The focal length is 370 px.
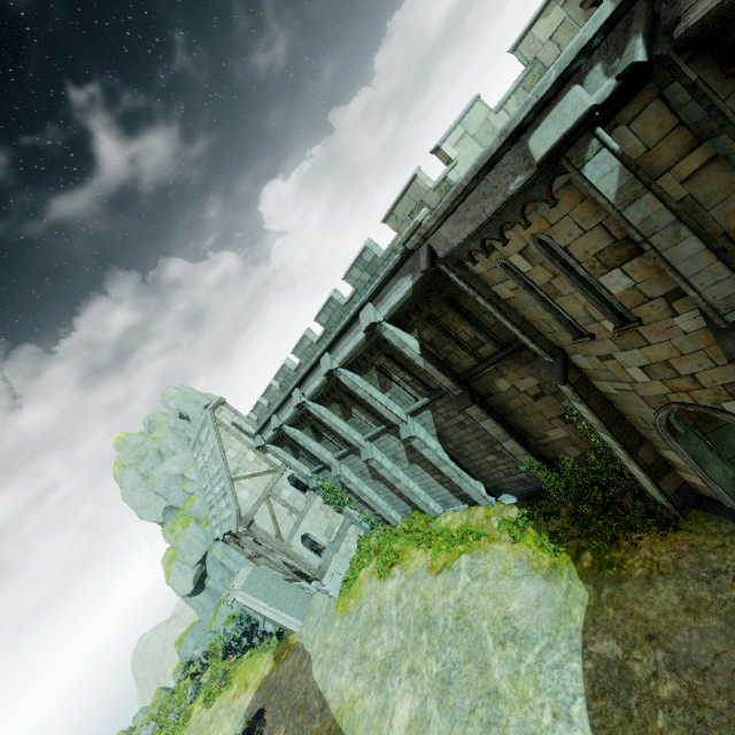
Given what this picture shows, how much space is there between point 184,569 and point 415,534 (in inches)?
986

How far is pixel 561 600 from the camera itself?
11164 millimetres

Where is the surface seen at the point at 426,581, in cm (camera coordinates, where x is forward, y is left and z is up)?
(1614, -260, -941)

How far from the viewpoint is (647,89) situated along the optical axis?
4844 mm

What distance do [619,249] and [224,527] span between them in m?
25.8

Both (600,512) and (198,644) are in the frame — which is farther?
(198,644)

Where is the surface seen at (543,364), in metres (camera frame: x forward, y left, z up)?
(9.80, -4.70, 0.08)

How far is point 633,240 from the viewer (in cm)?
595

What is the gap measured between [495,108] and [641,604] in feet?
50.8

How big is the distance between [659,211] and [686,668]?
9.51 meters

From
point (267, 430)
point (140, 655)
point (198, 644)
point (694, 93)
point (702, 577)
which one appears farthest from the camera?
point (140, 655)

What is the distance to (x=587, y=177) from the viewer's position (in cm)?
539

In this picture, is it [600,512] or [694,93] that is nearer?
[694,93]

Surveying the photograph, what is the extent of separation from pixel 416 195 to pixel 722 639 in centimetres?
1444

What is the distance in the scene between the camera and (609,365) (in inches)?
321

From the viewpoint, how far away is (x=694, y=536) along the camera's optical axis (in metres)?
9.49

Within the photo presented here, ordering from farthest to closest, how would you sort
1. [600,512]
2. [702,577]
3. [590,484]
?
[590,484]
[600,512]
[702,577]

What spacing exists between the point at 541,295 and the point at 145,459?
39045 mm

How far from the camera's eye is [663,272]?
19.9 feet

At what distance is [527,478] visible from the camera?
14.8 m

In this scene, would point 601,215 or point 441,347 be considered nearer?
point 601,215

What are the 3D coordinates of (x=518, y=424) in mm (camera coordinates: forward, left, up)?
(13383, -5499, -2070)

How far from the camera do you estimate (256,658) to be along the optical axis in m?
26.2
